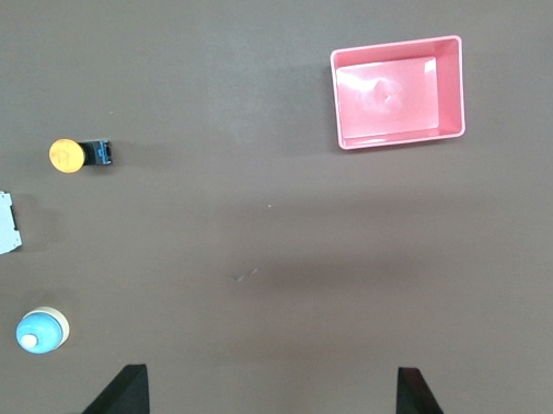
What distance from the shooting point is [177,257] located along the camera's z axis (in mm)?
594

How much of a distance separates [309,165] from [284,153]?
37mm

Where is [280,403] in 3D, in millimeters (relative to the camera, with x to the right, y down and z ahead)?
(7, 294, 622)

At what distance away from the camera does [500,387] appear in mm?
593

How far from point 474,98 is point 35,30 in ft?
1.84

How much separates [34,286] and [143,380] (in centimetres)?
55.6

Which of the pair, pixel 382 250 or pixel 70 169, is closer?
pixel 70 169

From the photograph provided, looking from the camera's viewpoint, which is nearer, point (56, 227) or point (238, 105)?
point (238, 105)

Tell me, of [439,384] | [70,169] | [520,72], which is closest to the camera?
[70,169]

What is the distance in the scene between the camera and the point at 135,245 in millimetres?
596

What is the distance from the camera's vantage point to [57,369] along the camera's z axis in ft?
2.09

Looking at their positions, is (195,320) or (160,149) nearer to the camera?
(160,149)

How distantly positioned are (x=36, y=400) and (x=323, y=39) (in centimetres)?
66.5

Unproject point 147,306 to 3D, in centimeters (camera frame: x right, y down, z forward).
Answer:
(-18.3, 14.1, 60.9)

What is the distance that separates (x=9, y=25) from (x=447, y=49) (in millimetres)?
537

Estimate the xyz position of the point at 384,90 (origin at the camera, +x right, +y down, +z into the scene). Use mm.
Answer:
(138, -148, 536)

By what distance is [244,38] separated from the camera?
53.8 centimetres

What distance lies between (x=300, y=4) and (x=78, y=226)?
16.27 inches

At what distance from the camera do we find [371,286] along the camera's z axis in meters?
0.58

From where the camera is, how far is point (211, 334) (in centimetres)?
61.0

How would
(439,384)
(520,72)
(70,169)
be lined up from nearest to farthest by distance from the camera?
1. (70,169)
2. (520,72)
3. (439,384)

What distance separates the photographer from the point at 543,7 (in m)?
0.51

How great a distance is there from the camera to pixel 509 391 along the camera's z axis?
23.33 inches
